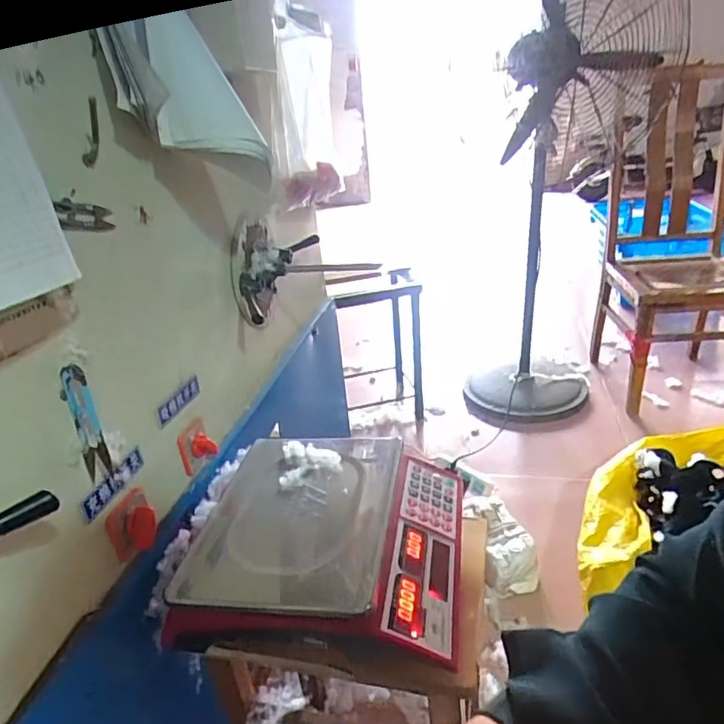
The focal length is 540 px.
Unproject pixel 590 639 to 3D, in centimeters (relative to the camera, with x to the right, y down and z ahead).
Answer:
(12.1, 14.7, 28.5)

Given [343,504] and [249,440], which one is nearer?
[343,504]

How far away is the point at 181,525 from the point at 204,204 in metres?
0.42

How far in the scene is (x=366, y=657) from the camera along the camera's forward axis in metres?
0.57

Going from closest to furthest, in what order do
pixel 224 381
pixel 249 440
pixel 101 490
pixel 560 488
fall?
pixel 101 490 → pixel 224 381 → pixel 560 488 → pixel 249 440

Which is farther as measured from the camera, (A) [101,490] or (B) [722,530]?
(A) [101,490]

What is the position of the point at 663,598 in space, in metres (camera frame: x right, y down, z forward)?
(0.164, 0.129, 0.292)

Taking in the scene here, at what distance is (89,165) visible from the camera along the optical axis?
528 mm

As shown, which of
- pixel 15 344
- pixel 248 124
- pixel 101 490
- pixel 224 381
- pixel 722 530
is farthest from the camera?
pixel 224 381

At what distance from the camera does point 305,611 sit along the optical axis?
21.25 inches

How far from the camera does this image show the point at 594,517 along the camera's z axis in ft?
3.80

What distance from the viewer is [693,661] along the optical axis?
0.26 metres

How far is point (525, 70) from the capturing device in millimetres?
1355

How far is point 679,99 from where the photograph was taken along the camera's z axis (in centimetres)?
171.0

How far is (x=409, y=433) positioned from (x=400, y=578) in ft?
4.05

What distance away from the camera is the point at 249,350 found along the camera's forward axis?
0.88m

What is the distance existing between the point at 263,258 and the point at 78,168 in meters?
0.38

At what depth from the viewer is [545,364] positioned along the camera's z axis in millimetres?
1997

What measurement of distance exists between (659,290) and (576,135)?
522 mm

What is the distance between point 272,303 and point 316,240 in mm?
161

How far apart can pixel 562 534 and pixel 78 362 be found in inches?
46.87

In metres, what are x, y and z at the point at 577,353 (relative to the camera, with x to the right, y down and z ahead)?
(0.847, -0.034, 2.101)

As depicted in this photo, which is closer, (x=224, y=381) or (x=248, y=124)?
(x=248, y=124)
